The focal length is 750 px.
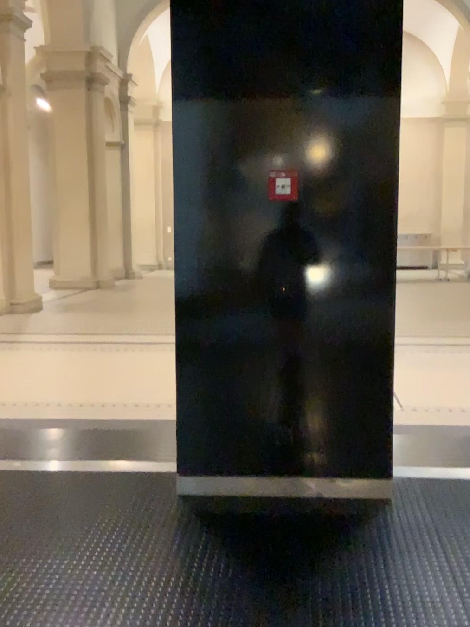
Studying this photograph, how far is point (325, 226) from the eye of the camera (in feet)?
11.0

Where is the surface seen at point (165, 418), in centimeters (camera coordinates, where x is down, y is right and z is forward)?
(66, -44, 470)

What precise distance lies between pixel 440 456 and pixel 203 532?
157 centimetres

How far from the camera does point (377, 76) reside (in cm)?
326

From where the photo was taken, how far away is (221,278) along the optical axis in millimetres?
3424

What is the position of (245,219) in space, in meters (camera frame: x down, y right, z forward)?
(-0.43, 0.05, 3.39)

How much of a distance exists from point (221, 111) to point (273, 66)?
0.30 metres

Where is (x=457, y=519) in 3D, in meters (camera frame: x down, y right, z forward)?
(0.91, 0.99, 3.28)

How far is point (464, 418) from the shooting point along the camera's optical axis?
4.68 metres

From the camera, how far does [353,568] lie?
2.90 meters

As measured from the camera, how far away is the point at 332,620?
254cm

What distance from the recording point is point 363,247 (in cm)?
336

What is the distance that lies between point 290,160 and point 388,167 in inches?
17.3

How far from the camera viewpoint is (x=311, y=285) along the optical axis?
3.40 metres

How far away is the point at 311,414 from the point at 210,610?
1113 mm

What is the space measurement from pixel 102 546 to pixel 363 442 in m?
1.26

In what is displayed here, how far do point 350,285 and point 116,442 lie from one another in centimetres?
195

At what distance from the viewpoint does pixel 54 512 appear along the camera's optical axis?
11.2 feet
